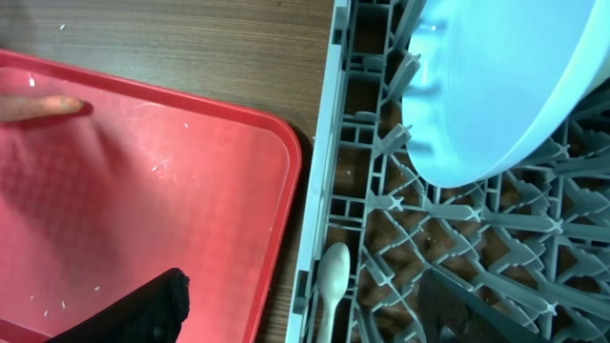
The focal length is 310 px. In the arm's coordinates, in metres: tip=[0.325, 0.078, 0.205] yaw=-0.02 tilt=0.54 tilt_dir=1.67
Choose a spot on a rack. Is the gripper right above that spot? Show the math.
Rack: at (319, 143)
Spot straight below the gripper: (314, 241)
Error right in the image: about 0.004 m
Error up in the image: about 0.068 m
Image right, in the arm's axes = (cos(yaw), sin(yaw)) = (cos(-0.02), sin(-0.02)) = (1.000, -0.020)
Image up, in the arm's axes = (-sin(yaw), cos(yaw)) = (0.020, 1.000)
Move = error right * image right + error up * image up = 0.004 * (1.000, -0.020) + 0.068 * (0.020, 1.000) = (0.005, 0.068) m
New position = tip + move = (0.325, 0.078) + (0.005, 0.068) = (0.330, 0.146) m
Distance to move = sqrt(0.005^2 + 0.068^2) = 0.068 m
Lined up (within 0.02 m)? 0.068 >= 0.02, so no
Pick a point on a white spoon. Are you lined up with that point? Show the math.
White spoon: at (334, 279)
Spot straight below the gripper: (314, 241)
Error right in the image: about 0.015 m
Error up in the image: about -0.040 m
Image right, in the arm's axes = (cos(yaw), sin(yaw)) = (cos(-0.02), sin(-0.02)) = (1.000, -0.020)
Image up, in the arm's axes = (-sin(yaw), cos(yaw)) = (0.020, 1.000)
Move = error right * image right + error up * image up = 0.015 * (1.000, -0.020) + (-0.040) * (0.020, 1.000) = (0.014, -0.040) m
New position = tip + move = (0.325, 0.078) + (0.014, -0.040) = (0.339, 0.038) m
Distance to move = sqrt(0.014^2 + (-0.040)^2) = 0.042 m
Lined up (within 0.02 m)? 0.042 >= 0.02, so no
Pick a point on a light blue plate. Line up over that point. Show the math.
Light blue plate: at (505, 86)
Spot straight below the gripper: (314, 241)
Error right in the image: about 0.108 m
Error up in the image: about 0.092 m
Image right, in the arm's axes = (cos(yaw), sin(yaw)) = (cos(-0.02), sin(-0.02)) = (1.000, -0.020)
Image up, in the arm's axes = (-sin(yaw), cos(yaw)) = (0.020, 1.000)
Move = error right * image right + error up * image up = 0.108 * (1.000, -0.020) + 0.092 * (0.020, 1.000) = (0.110, 0.090) m
New position = tip + move = (0.325, 0.078) + (0.110, 0.090) = (0.435, 0.168) m
Distance to move = sqrt(0.110^2 + 0.090^2) = 0.142 m
Already lined up (within 0.02 m)? 0.142 >= 0.02, so no
